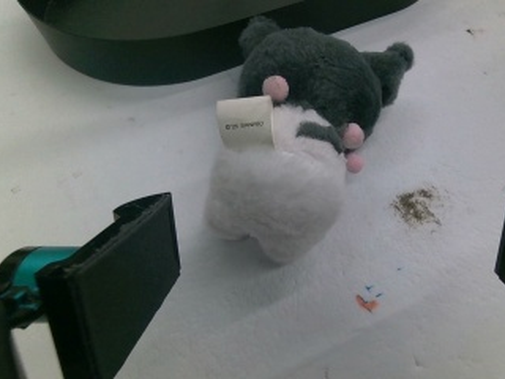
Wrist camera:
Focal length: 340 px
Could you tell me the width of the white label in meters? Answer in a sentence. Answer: The breadth of the white label is about 0.017 metres.
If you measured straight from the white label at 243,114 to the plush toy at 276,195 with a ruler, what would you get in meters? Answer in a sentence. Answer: A string stretched from the white label at 243,114 to the plush toy at 276,195 would measure 0.027 metres.
